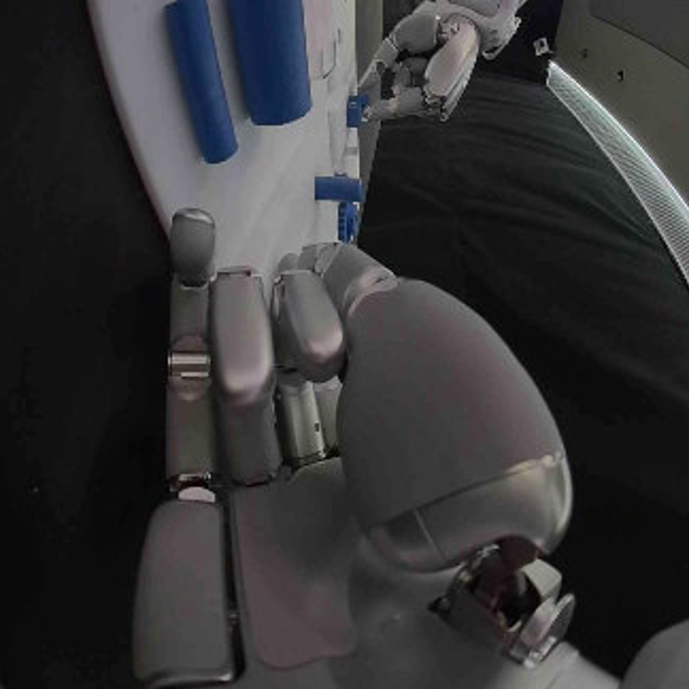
What's the camera's distance to the spot at pixel (579, 111)? [centimeters] Roughly is fine.

136

So is the spot at pixel (239, 143) further from the camera than 16 centimeters, would you say? (yes/no)

No.

Say whether the spot at pixel (130, 203) sits closer to the lens than the spot at pixel (351, 20) does. (yes/no)

Yes.

Is the camera more than 80 centimeters away from the spot at pixel (549, 162)? (yes/no)

Yes.

Work out whether the spot at pixel (194, 130) or the spot at pixel (188, 37) is the more distant one.

spot at pixel (194, 130)

how far is the spot at pixel (549, 162) from the spot at pixel (579, 111) in real life
[centimeters] Roughly is fine.

87

Give me the direct distance from the spot at pixel (239, 143) to the spot at pixel (130, 203). [centimeters] Roughly is fine.

6

Give an estimate of the distance between the spot at pixel (188, 37) and the spot at pixel (351, 20). [centimeters] Roughly is fine.

30

